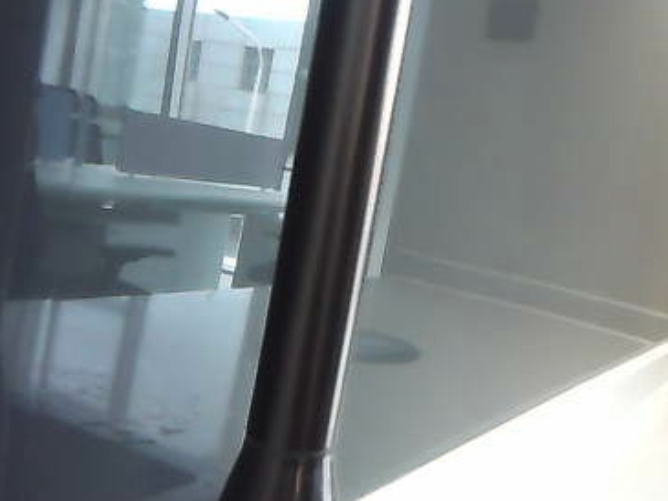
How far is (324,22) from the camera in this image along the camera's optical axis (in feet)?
0.713

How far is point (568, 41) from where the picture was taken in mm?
591

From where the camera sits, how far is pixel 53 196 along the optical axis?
254 mm

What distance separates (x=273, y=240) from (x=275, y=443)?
0.130 m

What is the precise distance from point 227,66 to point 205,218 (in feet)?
0.180

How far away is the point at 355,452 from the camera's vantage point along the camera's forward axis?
0.440 metres

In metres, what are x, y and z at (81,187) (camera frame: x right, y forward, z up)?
(-0.075, 0.262, 0.019)

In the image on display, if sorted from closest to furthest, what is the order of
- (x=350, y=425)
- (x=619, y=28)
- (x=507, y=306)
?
1. (x=350, y=425)
2. (x=507, y=306)
3. (x=619, y=28)

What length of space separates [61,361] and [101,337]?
0.015m

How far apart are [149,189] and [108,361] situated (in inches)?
2.25

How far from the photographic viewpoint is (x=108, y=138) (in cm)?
26.7

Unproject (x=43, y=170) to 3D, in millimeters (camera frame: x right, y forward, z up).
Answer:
(-81, 250, 23)

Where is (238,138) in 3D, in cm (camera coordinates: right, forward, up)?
(-3.5, 31.4, 4.2)

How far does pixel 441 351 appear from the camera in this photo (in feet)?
1.667

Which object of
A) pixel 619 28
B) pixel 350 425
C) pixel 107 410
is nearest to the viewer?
pixel 107 410

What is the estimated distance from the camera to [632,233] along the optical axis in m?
0.814

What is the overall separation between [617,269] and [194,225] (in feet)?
1.932

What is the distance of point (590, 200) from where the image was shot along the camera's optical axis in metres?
0.689

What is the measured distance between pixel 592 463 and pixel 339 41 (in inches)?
23.56

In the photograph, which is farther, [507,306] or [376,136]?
[507,306]

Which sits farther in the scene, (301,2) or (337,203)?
(301,2)

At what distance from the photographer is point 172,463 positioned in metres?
0.318
